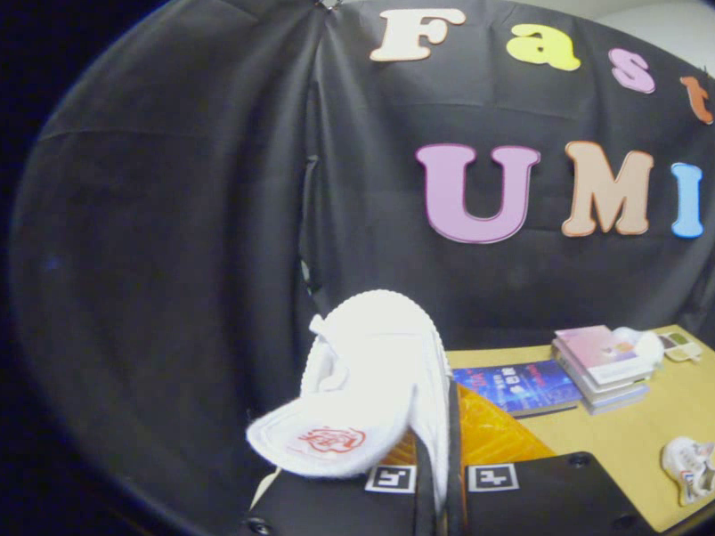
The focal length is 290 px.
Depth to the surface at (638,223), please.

It's 59 cm away.

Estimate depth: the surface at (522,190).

Its depth is about 68 cm.

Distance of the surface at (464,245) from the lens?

The depth is 76 cm.

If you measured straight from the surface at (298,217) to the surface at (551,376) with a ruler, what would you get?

Approximately 79 cm.

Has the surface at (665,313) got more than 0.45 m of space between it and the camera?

yes

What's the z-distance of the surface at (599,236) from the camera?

Around 64 cm.

